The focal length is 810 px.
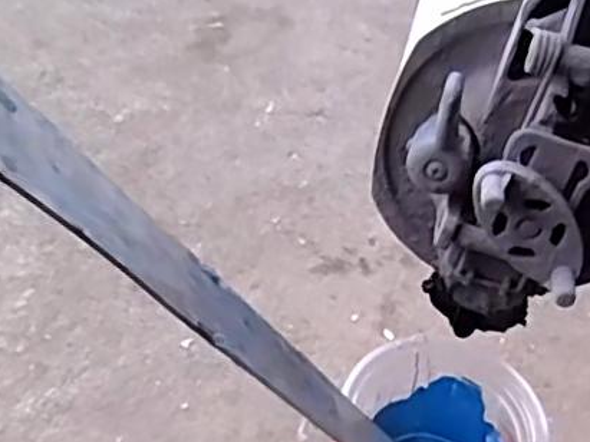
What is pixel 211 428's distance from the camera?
4.751 ft

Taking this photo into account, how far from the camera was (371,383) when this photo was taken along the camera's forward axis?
1.216 ft

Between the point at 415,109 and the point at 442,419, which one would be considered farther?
the point at 442,419

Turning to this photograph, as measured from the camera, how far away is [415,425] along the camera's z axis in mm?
405

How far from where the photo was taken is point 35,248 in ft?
6.178

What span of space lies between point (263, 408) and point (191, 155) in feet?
2.748

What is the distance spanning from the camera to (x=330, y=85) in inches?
93.34

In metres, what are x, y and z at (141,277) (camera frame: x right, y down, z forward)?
(-0.041, 0.015, 0.219)

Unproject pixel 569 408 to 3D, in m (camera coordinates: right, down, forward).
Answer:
(0.510, 0.349, 1.464)

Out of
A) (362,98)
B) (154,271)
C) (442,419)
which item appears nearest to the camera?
(154,271)

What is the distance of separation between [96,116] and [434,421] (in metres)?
1.996

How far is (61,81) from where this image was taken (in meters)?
2.377

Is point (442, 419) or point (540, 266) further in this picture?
point (442, 419)

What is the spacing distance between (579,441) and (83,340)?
3.180 feet

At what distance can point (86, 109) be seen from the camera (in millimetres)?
2289

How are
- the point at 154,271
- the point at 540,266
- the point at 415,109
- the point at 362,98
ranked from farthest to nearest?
the point at 362,98 > the point at 415,109 > the point at 540,266 > the point at 154,271

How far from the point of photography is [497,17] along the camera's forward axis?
25.7 centimetres

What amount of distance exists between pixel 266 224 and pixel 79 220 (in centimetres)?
169.1

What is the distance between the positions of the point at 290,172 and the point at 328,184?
117 millimetres

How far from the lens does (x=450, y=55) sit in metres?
0.269

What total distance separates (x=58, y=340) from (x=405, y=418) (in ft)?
4.455

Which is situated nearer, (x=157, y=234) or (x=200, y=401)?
(x=157, y=234)

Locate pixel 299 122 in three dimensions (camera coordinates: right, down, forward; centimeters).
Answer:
(1.4, -27.1, 224.2)
